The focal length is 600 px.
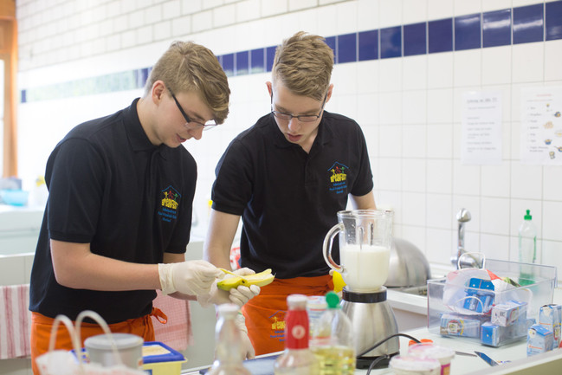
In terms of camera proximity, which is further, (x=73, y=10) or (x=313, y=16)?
(x=73, y=10)

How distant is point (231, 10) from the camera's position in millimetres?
4371

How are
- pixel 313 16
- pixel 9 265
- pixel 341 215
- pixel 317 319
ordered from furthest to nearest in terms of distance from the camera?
pixel 313 16, pixel 9 265, pixel 341 215, pixel 317 319

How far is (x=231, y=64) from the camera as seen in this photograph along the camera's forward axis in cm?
443

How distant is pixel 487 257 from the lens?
3045 mm

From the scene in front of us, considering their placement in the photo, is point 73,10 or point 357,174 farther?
point 73,10

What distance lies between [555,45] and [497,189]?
2.35 feet

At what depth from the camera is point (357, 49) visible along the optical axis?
139 inches

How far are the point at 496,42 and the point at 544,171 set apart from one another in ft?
2.17

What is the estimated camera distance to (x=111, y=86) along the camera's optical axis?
5.56m

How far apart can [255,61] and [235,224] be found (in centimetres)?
238

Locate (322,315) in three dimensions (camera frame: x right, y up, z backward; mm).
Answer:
(88, -271, -1279)

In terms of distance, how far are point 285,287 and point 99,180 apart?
0.75 m

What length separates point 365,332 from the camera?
64.7 inches

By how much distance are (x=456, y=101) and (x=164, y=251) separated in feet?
5.93

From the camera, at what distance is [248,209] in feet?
6.97

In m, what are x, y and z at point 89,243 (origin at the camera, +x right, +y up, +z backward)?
(-0.53, -0.15, -1.67)

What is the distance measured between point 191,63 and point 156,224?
52 cm

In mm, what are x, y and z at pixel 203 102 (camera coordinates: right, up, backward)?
(-222, 242, -1725)

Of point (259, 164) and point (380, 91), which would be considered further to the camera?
point (380, 91)

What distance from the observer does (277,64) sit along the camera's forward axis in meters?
1.92

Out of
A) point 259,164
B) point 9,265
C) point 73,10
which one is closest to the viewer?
point 259,164

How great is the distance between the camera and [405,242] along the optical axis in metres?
2.99
